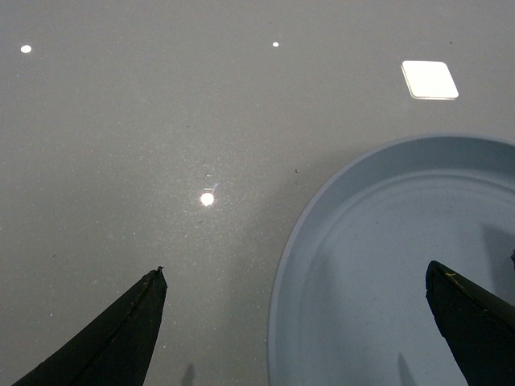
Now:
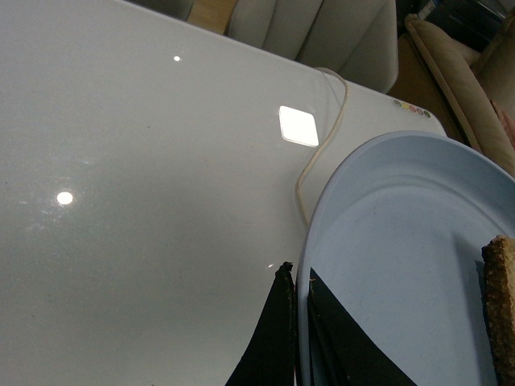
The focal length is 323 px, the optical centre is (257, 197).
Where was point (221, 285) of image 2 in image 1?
out of view
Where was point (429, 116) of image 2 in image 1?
out of view
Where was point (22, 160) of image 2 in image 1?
[302, 121]
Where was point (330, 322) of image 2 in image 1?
on the gripper
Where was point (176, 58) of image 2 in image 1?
out of view
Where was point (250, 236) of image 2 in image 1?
out of view
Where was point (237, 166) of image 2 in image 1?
out of view
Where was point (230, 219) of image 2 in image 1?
out of view
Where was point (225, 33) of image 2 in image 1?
out of view
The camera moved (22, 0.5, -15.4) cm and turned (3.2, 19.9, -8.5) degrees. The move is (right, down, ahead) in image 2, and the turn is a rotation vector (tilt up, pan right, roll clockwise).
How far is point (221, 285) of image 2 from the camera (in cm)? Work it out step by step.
In image 1: out of view, so can't triangulate
Depth ≈ 37.4 cm
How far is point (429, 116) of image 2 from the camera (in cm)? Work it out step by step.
In image 1: out of view, so can't triangulate
Depth ≈ 84.6 cm
